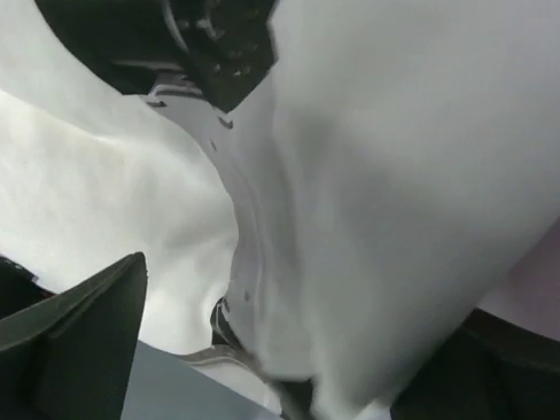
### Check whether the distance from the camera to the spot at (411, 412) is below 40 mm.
No.

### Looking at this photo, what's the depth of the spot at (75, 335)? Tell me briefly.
Maybe 89 mm.

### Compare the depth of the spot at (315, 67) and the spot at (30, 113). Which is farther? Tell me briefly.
The spot at (30, 113) is more distant.

